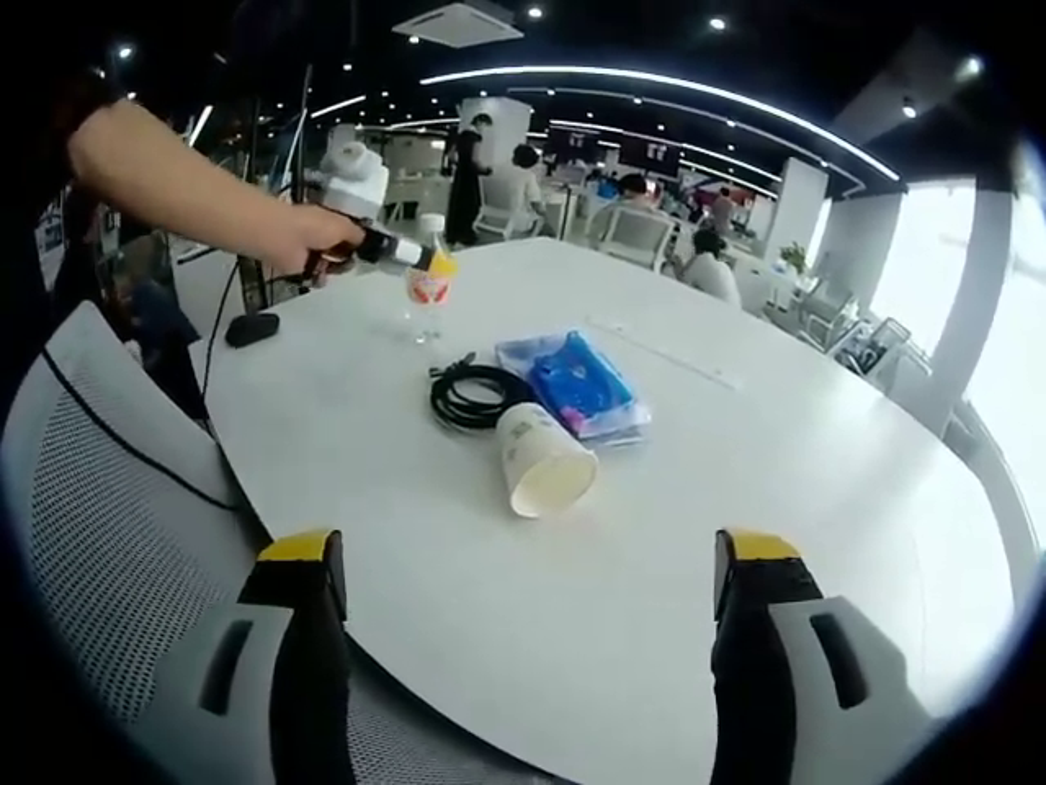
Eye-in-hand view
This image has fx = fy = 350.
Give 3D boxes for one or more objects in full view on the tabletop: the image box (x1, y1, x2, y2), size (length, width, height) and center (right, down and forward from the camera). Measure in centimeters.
- white paper cup: [497, 404, 598, 518]; [7.8, 6.7, 6.6]; [1.4, 5.7, 28.4] cm

